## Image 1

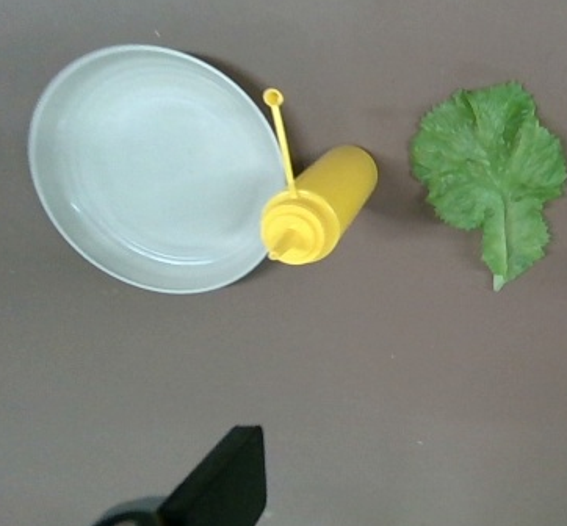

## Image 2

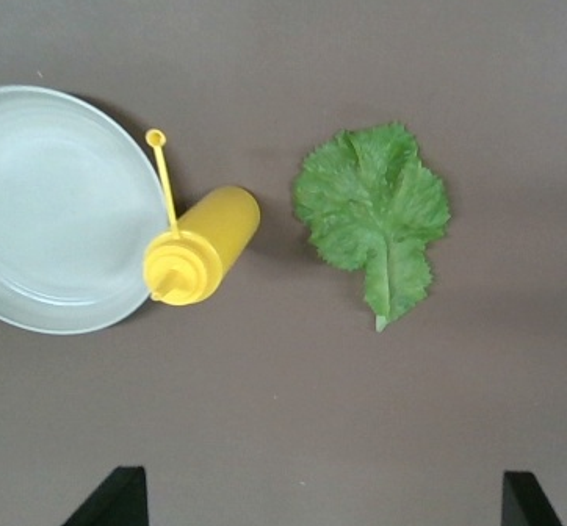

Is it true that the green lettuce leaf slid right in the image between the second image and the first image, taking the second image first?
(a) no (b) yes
b
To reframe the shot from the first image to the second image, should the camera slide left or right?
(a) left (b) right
b
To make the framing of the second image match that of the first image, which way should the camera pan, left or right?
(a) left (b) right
a
